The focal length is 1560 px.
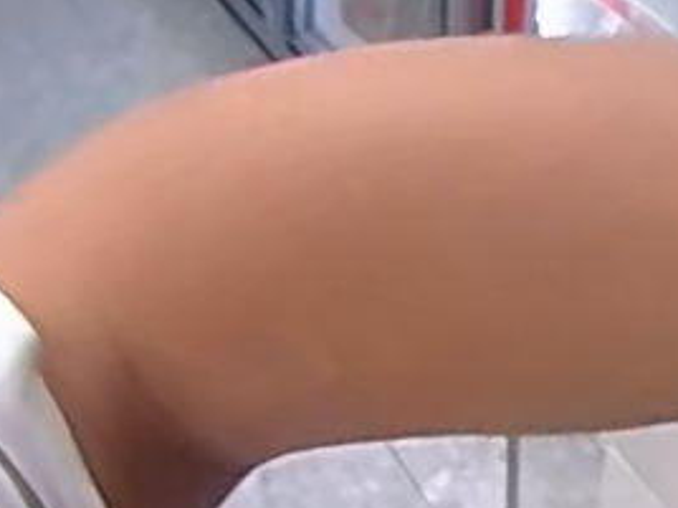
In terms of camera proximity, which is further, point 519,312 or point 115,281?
point 115,281

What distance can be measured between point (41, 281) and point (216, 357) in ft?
0.149

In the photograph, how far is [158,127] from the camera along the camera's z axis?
334mm

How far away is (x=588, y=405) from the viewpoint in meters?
0.305

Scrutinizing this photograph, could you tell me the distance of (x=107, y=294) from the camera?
32.6 cm

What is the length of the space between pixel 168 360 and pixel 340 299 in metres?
0.041

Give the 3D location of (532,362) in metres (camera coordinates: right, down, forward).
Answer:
(0.036, 0.020, 0.297)

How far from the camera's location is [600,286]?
0.277m

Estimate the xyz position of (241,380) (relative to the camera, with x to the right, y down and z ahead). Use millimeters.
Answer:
(-20, 26, 315)

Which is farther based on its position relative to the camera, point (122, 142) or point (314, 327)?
point (122, 142)

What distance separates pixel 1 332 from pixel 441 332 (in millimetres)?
86

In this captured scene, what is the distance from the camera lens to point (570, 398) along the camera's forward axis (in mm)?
305

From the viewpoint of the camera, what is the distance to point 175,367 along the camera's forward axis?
0.317 meters

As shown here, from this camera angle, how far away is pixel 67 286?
0.330 metres

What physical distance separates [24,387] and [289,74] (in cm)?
8.5

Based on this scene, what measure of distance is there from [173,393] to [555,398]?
7.6 cm

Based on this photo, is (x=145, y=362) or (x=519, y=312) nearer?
(x=519, y=312)

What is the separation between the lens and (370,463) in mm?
2798

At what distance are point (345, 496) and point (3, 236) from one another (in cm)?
241.4

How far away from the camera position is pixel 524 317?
28.8 centimetres

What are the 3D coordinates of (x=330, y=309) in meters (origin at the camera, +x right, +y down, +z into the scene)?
(-0.002, 0.011, 0.302)
